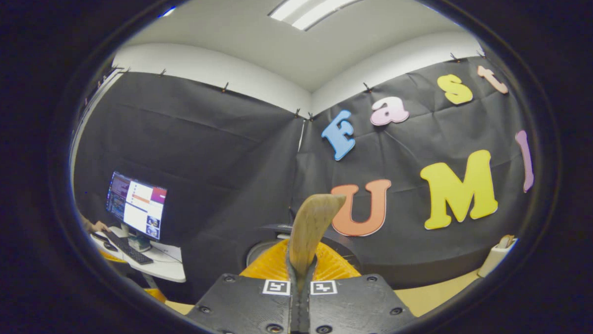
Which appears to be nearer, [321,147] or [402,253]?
[402,253]

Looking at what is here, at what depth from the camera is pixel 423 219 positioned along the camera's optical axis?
18.48 inches

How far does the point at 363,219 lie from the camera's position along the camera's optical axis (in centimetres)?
69.1

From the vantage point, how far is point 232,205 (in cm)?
95.0

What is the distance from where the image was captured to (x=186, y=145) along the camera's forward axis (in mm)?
999

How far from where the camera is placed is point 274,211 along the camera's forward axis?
3.239 ft

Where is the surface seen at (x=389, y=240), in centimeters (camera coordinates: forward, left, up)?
(54.5, -40.2, -35.1)

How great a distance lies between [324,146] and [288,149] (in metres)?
0.308

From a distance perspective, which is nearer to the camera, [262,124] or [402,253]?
[402,253]

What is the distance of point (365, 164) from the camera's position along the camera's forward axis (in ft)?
2.689

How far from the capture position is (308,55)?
1721 millimetres

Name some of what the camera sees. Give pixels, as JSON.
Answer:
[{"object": "holder", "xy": [497, 255]}]

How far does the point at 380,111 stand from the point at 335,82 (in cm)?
143.1

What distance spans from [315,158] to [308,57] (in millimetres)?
1758

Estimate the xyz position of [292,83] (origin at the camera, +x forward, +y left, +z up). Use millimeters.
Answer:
(2264, 68, 1494)

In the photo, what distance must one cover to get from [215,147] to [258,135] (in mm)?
348

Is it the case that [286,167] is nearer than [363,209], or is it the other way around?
[363,209]

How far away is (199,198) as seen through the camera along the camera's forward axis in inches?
39.37
